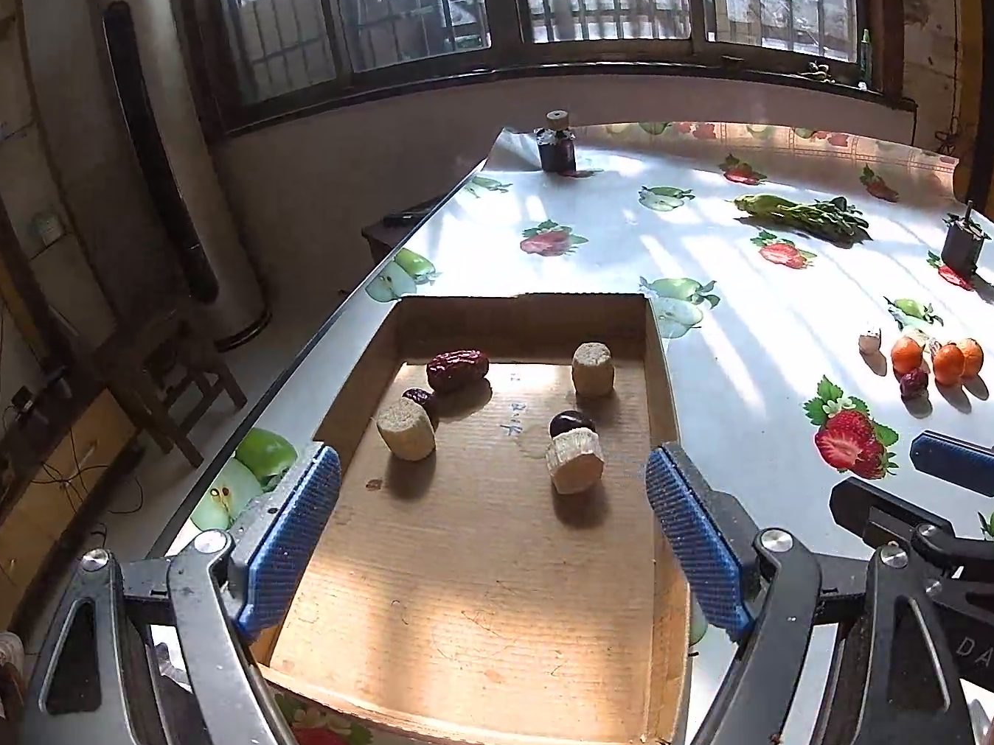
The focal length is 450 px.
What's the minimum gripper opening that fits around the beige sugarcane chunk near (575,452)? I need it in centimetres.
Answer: 2.9 cm
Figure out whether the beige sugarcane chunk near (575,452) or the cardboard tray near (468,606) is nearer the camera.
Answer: the cardboard tray
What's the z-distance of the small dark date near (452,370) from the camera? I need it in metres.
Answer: 0.307 m
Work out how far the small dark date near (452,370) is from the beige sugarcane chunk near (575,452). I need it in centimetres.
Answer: 11.1 cm
